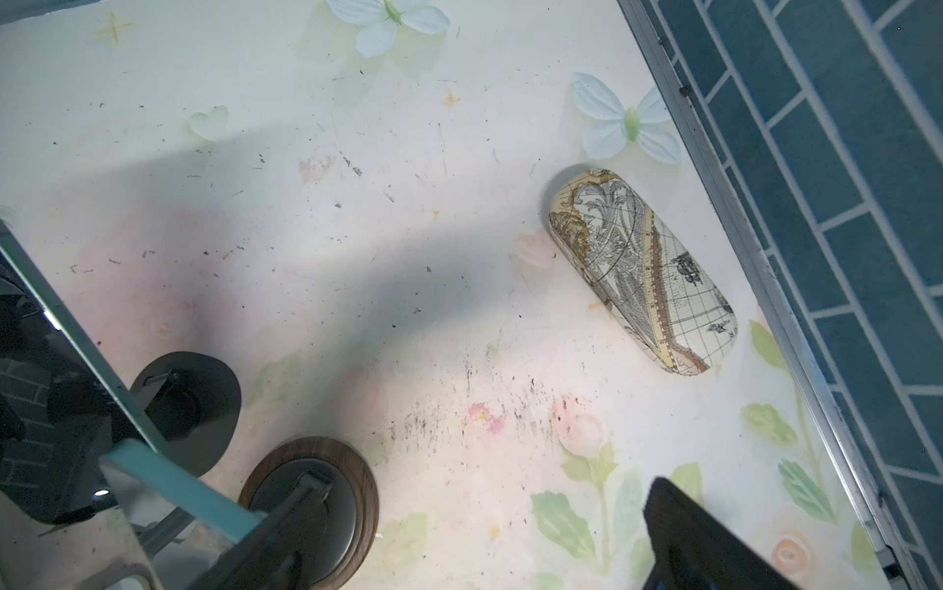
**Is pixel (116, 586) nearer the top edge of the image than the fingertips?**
No

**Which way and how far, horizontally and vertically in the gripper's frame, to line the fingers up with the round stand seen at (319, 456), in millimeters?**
Left: 110 millimeters; down: 102 millimeters

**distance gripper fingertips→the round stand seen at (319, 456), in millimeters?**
About 182 millimeters

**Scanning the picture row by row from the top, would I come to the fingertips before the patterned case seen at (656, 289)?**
No

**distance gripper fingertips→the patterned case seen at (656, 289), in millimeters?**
About 193 millimeters

